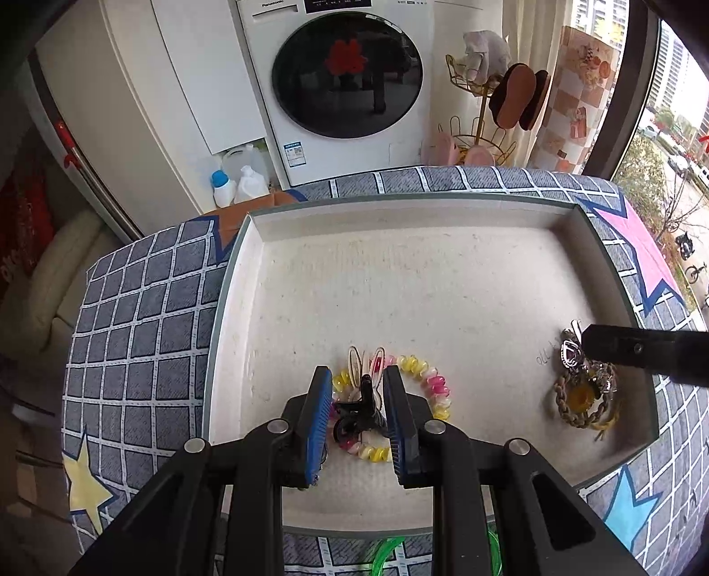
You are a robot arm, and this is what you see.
[request] For this image, determine the depth of the shallow cream tray at x=445, y=284. No need to be exact.
[reply] About 19 centimetres
[request] As seen in the photo, which lies farther from the camera: the spot at x=298, y=475 or the spot at x=451, y=311?
[reply] The spot at x=451, y=311
[request] Tell me: the spot at x=363, y=101 or the spot at x=373, y=168, which is nearer the camera?
[reply] The spot at x=363, y=101
[request] Which sits closer to the camera, the spot at x=492, y=242 or the washing machine at x=346, y=73, in this frame?
[reply] The spot at x=492, y=242
[request] distance the shallow cream tray at x=445, y=284 and the spot at x=478, y=315
No need to be exact.
[reply] About 3 centimetres
[request] For this image, determine the depth of the spot at x=478, y=315. No need to be exact.
[reply] About 17 centimetres
[request] What's the distance from my viewpoint to the spot at x=355, y=474? No need to be exact.
[reply] About 13 centimetres
